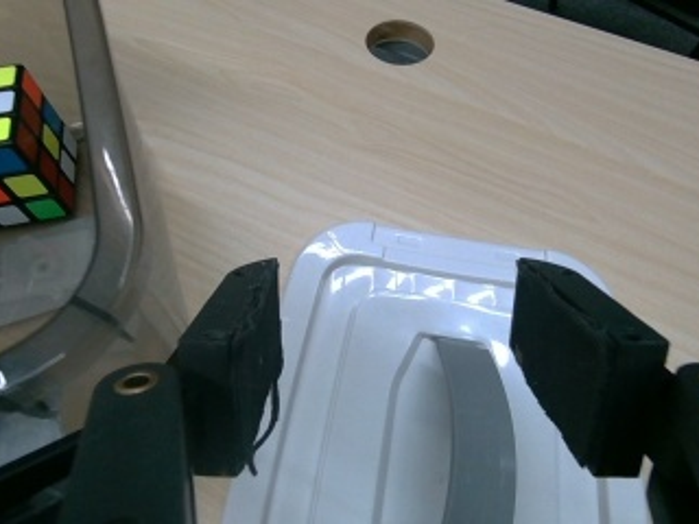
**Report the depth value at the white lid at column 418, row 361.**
22.4 centimetres

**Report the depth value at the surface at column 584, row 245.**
26.3 centimetres

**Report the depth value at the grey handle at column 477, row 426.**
17.3 centimetres

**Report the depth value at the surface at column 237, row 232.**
26.4 centimetres

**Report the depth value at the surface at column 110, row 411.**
6.0 centimetres

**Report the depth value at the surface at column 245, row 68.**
32.6 centimetres

